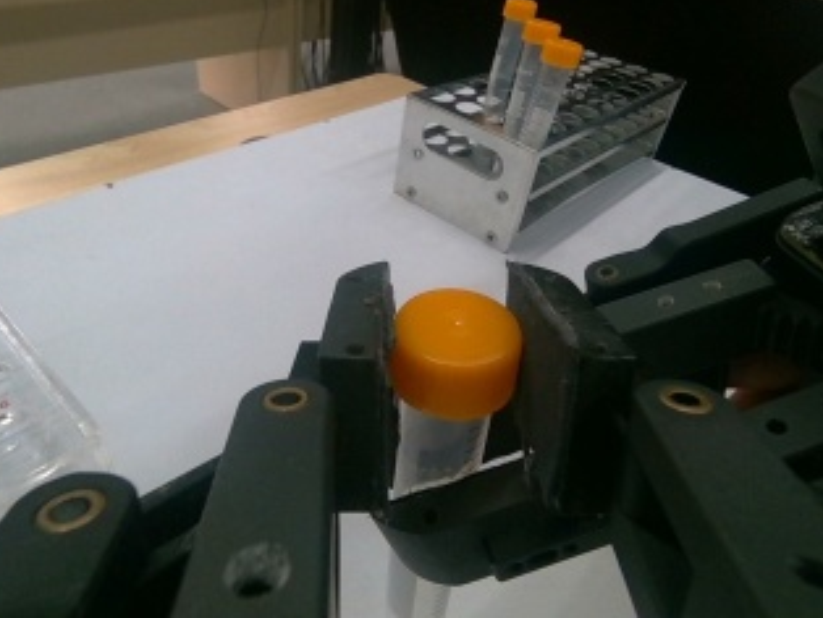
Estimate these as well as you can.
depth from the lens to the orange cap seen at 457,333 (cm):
9.6
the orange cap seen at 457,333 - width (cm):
2.0
